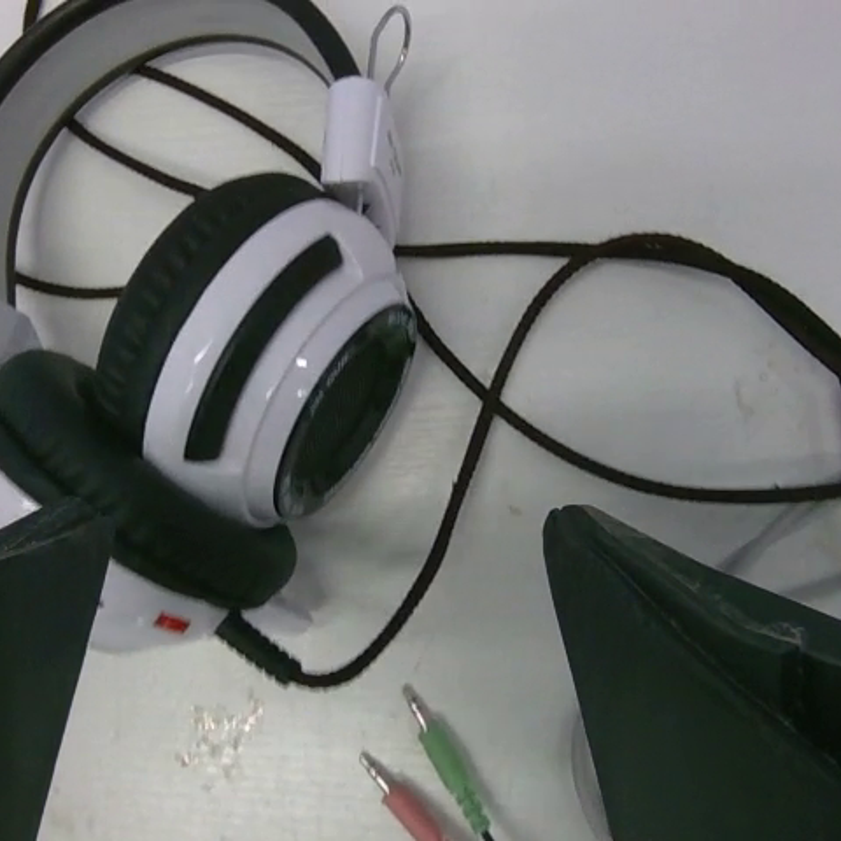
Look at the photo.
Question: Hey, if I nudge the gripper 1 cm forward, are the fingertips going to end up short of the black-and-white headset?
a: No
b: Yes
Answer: b

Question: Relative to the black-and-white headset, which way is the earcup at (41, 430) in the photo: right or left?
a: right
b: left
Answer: b

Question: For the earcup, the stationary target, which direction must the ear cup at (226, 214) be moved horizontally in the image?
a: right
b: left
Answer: b

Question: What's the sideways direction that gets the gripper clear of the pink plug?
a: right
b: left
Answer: b

